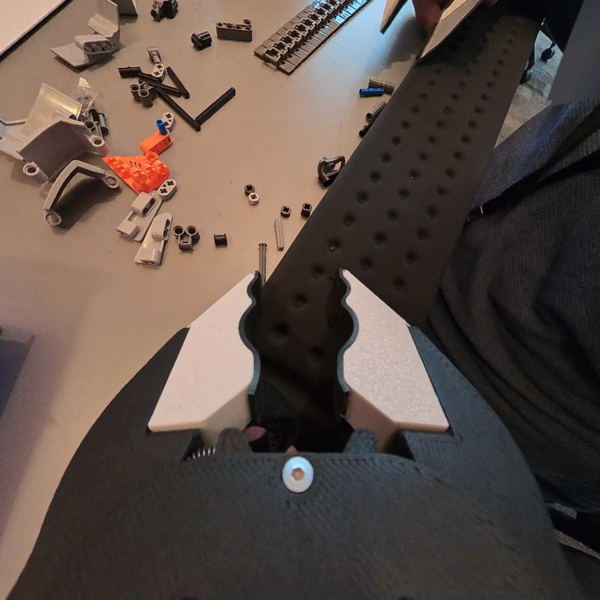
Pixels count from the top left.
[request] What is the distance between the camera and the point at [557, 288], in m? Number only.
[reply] 0.177
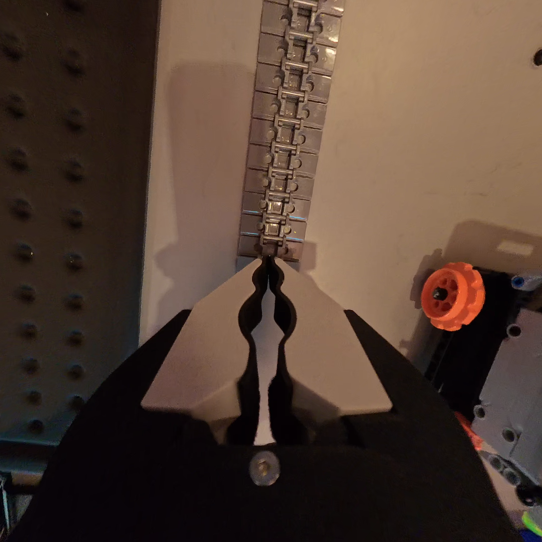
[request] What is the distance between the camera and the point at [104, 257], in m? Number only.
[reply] 0.136
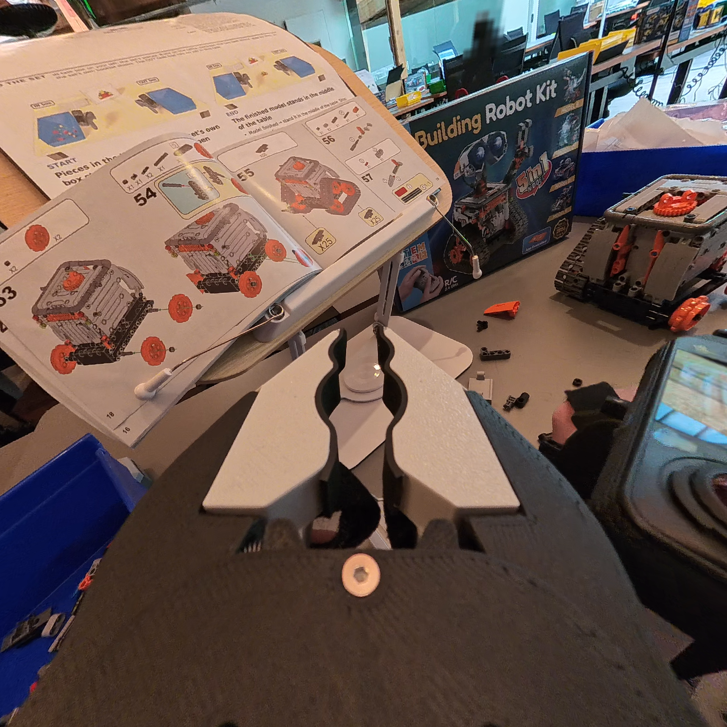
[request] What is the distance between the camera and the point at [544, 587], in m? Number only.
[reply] 0.048
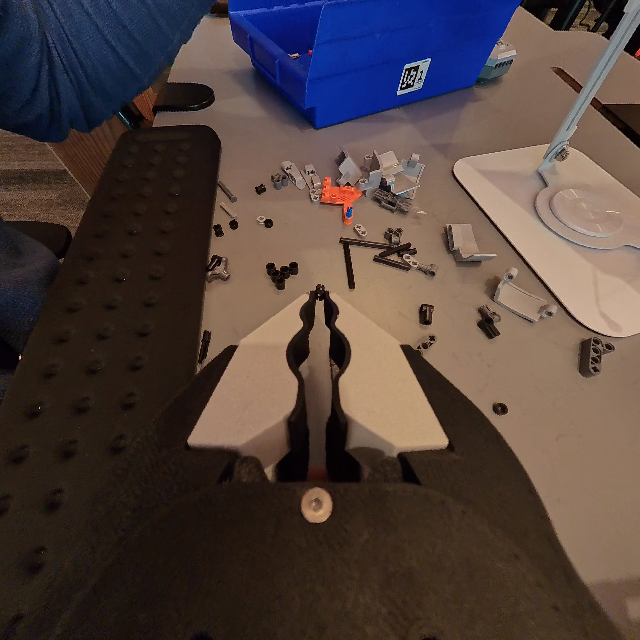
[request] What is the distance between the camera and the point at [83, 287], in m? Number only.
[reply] 0.181
